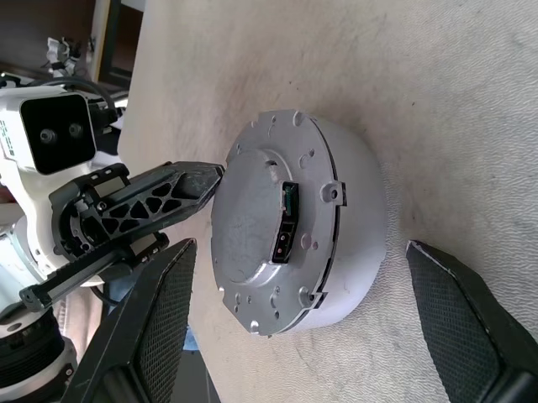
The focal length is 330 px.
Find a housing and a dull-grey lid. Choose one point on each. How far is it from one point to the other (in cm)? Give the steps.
Housing: pixel (349, 243), depth ≈ 10.3 cm
Dull-grey lid: pixel (257, 227), depth ≈ 11.9 cm
Difference across the image ≈ 2.9 cm
Depth difference = 11.9 - 10.3 = 1.6 cm
Distance = √(difference across the image² + depth difference²) = √(2.9² + 1.6²) = 3.3 cm
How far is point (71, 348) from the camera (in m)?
0.287
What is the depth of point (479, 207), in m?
0.095
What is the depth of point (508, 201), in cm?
9.0
